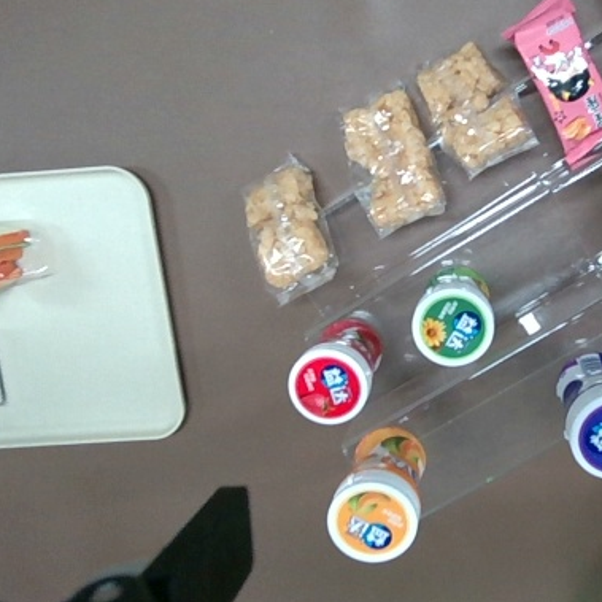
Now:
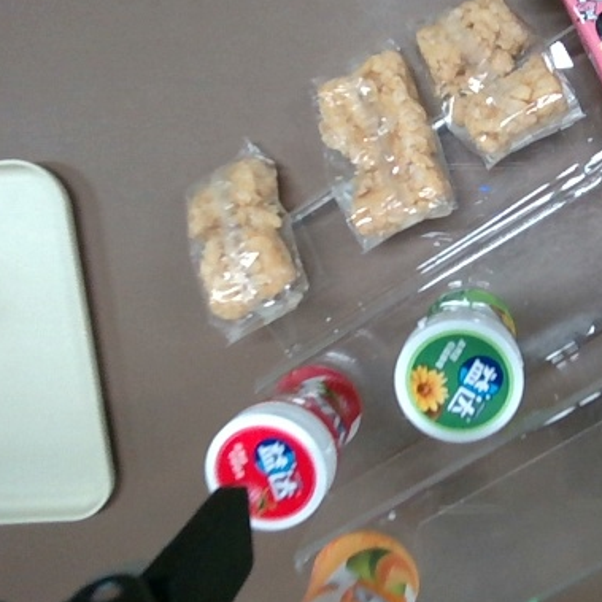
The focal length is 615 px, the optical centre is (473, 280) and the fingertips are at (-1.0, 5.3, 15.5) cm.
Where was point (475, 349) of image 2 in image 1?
[463, 307]
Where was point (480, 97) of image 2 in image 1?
[464, 128]
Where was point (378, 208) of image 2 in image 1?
[391, 207]
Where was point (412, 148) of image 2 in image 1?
[415, 164]
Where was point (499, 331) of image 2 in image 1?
[479, 295]
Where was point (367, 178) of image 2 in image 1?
[382, 185]
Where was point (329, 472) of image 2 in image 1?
[368, 388]
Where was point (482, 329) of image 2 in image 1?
[467, 294]
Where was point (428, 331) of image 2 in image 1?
[433, 295]
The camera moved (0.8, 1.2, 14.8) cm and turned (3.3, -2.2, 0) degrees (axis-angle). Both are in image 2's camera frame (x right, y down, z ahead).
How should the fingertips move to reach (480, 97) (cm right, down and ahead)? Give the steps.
Match in image 1: (464, 128)
Lens distortion: small
With the camera's turn undone = (464, 128) rotated by (-3.3, 2.2, 0) degrees = (488, 165)
Shift in y = 165 - 97 = 68 px
Pixels from centre = 165 - 280 = -115 px
Depth = (focal length * move down - pixels from centre * move ahead) / shift = (615 * 1.2 - (-115) * 14.8) / 68 = (738 - (-1702)) / 68 = 2440 / 68 = 35.9 cm
Right of the camera = (x - centre x) * depth / focal length = (480 - 473) * 35.9 / 615 = 0.4 cm
Down from the camera = (y - centre y) * depth / focal length = (97 - 280) * 35.9 / 615 = -10.7 cm
Offset = (right, down, depth) - fingertips = (0.4, -10.7, 35.9) - (-1.0, 5.3, 15.5) = (1.4, -16.0, 20.4) cm
Is that point where the fingertips would close? no
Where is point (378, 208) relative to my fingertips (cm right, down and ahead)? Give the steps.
Match in image 1: (391, 207)
Lens distortion: small
With the camera's turn undone = (391, 207) rotated by (-3.3, 2.2, 0) degrees = (415, 243)
Shift in x = 415 - 378 = 37 px
Pixels from centre = 415 - 473 = -58 px
Depth = (focal length * move right - pixels from centre * move ahead) / shift = (615 * 0.8 - (-58) * 14.8) / 37 = (492 - (-858.4)) / 37 = 1350.4 / 37 = 36.5 cm
Right of the camera = (x - centre x) * depth / focal length = (378 - 473) * 36.5 / 615 = -5.6 cm
Down from the camera = (y - centre y) * depth / focal length = (208 - 280) * 36.5 / 615 = -4.3 cm
Offset = (right, down, depth) - fingertips = (-5.6, -4.3, 36.5) - (-1.0, 5.3, 15.5) = (-4.6, -9.6, 21.0) cm
Is that point where the fingertips would close? no
